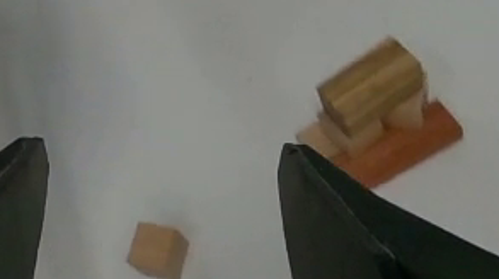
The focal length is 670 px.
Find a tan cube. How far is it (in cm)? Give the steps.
Pixel: (159, 249)
Opposite edges: (131, 243), (184, 258)
Size in pixels = sqrt((184 - 131)**2 + (258 - 243)**2) = 55 px
Actual size ~ 3.8 cm
Distance = focal length * actual size / size in pixels = 670 * 3.8 / 55 = 46.3 cm
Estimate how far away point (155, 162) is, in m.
0.525
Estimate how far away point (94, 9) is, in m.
0.644
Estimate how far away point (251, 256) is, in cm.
45.7
